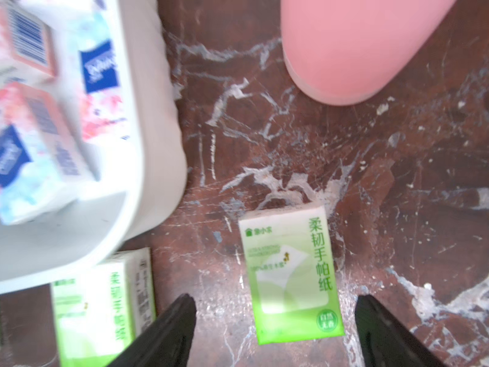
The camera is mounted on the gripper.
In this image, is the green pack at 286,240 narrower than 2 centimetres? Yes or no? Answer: no
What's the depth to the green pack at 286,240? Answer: 12.2 centimetres
